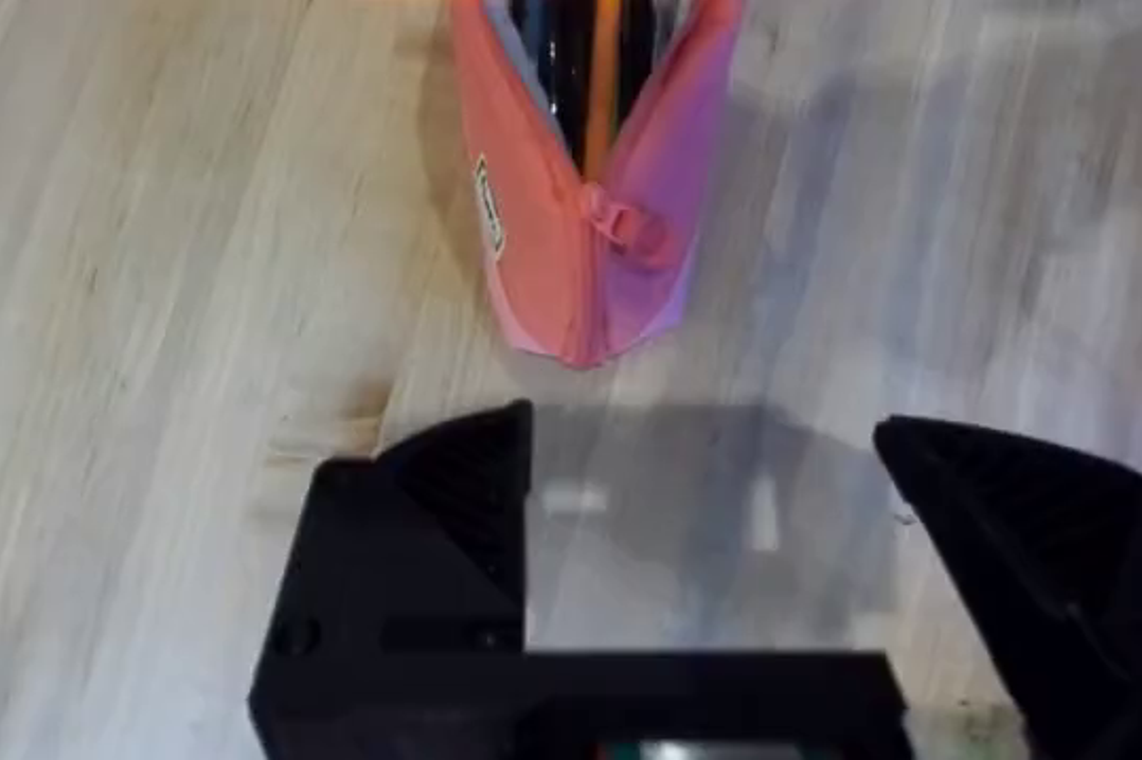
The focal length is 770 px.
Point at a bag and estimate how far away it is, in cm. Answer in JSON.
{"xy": [587, 240], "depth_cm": 25.2}
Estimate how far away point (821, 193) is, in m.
0.339
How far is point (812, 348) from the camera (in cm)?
32.9
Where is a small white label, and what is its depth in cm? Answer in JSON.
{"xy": [492, 229], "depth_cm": 30.1}
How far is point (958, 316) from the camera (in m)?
0.328
